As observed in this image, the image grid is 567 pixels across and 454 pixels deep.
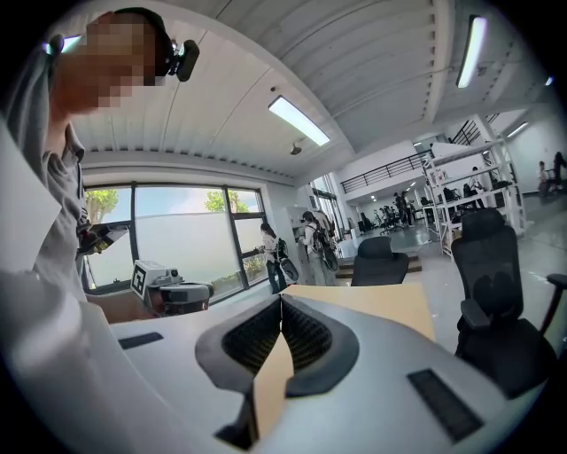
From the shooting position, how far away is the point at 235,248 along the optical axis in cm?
255.5

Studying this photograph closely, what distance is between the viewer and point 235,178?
2.511 metres

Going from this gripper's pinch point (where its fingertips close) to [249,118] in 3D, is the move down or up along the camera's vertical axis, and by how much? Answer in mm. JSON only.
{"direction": "up", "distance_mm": 1582}

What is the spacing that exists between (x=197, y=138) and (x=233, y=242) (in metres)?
1.905

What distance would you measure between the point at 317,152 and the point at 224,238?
2735mm

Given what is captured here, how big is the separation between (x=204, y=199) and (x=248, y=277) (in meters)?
1.777

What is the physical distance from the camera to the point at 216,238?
235.8cm

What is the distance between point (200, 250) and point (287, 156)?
253.6 cm

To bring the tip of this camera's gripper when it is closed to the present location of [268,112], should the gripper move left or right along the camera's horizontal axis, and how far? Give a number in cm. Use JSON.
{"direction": "left", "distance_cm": 17.8}

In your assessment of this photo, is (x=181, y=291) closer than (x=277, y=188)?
Yes

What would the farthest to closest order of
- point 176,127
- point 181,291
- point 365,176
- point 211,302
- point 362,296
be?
point 365,176
point 211,302
point 176,127
point 362,296
point 181,291

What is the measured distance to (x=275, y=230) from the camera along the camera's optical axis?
123.39 inches

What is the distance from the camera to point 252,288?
2519mm

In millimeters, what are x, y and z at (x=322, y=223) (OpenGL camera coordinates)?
(1200, 185, -3978)

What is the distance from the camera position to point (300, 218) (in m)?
3.086

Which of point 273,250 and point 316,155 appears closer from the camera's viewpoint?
point 273,250

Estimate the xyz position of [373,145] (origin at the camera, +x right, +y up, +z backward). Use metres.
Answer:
(2.084, 1.931, -2.435)

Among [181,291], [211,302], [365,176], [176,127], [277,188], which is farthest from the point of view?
[365,176]

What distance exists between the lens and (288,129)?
187.6 centimetres

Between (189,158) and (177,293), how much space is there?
2.438 metres

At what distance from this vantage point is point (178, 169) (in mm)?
1704

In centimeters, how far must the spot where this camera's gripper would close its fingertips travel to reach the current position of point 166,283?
25.3

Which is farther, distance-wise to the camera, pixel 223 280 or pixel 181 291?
pixel 223 280

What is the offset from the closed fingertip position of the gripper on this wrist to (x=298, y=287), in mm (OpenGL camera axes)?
(141, -444, -992)

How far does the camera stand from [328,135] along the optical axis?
7.159 feet

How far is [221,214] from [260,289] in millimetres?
1645

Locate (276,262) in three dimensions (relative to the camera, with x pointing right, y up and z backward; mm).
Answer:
(-106, -599, -2466)
